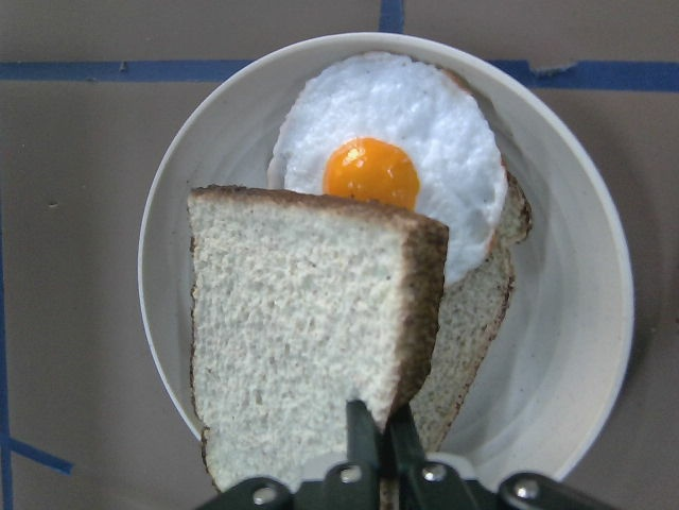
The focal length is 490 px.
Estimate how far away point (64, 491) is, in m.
0.312
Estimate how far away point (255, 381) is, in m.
0.187
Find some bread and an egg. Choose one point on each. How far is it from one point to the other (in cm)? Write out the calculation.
Bread: at (307, 341), depth ≈ 17.0 cm
Egg: at (371, 171), depth ≈ 17.3 cm
Difference in the image plane ≈ 6.3 cm
Depth difference = 17.3 − 17.0 = 0.3 cm
Total distance = √(difference in the image plane² + depth difference²) = √(6.3² + 0.3²) = 6.3 cm
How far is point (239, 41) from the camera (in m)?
0.223
